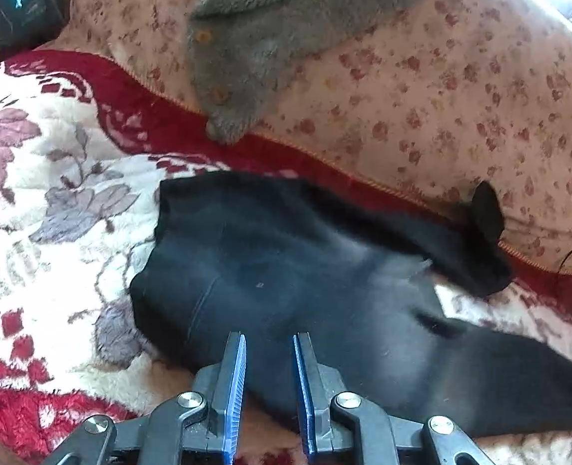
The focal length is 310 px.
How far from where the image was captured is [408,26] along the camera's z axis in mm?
407

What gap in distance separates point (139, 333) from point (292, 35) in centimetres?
43.8

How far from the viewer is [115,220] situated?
0.901 feet

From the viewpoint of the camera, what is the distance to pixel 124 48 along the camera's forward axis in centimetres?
45.1

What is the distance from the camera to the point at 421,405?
0.587ft

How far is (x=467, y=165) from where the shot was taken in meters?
0.440

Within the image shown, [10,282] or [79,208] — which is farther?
[79,208]

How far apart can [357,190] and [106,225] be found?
0.339 metres

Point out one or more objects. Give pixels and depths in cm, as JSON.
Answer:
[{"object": "grey knitted garment", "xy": [252, 28], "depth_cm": 40.4}, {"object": "pink flowered quilt", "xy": [447, 93], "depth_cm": 43.4}, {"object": "black pants", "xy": [322, 288], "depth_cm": 23.7}]

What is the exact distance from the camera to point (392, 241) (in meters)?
0.325

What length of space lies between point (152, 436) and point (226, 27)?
53.2 centimetres

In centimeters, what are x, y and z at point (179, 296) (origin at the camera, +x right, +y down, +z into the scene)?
(-6.6, 3.8, 17.9)

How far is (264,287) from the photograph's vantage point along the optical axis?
8.55 inches

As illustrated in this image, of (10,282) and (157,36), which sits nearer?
(10,282)

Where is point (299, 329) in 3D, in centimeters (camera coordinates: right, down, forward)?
(0.9, 6.4, 19.6)

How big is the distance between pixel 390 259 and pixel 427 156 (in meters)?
0.241

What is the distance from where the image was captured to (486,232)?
1.190 ft

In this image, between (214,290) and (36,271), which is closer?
(214,290)
